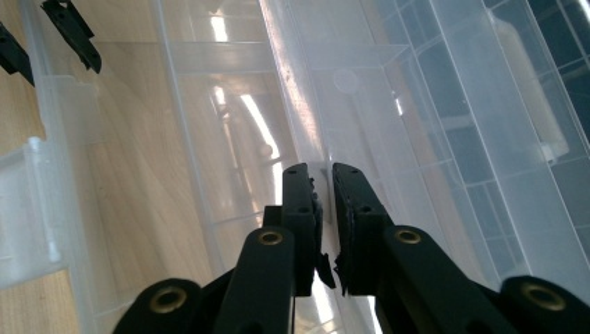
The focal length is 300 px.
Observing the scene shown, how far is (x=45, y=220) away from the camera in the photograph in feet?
0.466

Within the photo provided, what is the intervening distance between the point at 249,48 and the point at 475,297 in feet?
1.044

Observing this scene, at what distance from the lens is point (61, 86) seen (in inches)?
6.31

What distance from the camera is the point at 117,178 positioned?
0.802 feet

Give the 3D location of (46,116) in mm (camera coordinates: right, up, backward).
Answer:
(-125, 26, -152)

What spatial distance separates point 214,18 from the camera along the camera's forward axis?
319 mm

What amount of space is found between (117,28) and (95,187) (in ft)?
0.489

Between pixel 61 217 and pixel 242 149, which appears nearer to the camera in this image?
pixel 61 217

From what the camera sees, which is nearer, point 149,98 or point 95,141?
point 95,141

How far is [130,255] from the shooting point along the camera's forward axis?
23.4 centimetres

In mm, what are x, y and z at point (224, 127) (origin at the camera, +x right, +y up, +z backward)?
(-67, 38, -292)

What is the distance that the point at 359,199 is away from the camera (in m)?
0.085

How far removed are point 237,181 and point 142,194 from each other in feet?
0.263

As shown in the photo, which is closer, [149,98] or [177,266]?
[177,266]

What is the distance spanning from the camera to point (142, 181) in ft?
0.827

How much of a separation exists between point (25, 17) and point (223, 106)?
0.515 ft

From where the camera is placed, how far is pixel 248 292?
0.179 ft
